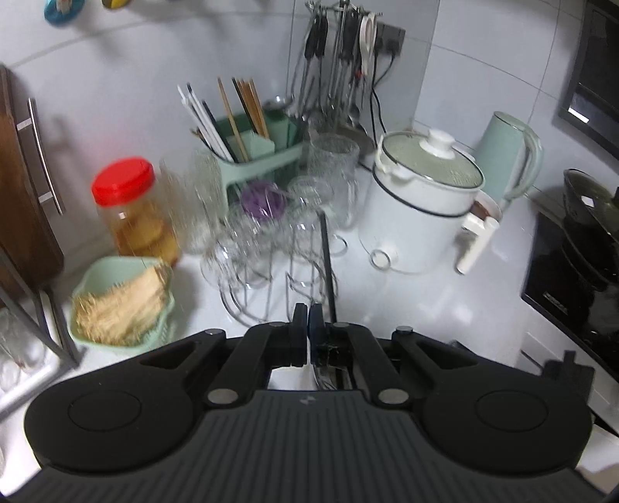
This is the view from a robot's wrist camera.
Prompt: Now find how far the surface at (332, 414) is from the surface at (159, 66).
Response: 17.4 in.

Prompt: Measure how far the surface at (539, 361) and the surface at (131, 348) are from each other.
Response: 23.7 in.

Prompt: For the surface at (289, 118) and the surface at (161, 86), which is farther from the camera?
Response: The surface at (289, 118).

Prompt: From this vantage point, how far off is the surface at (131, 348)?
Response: 10.1 in.

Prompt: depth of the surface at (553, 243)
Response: 22.3 in.

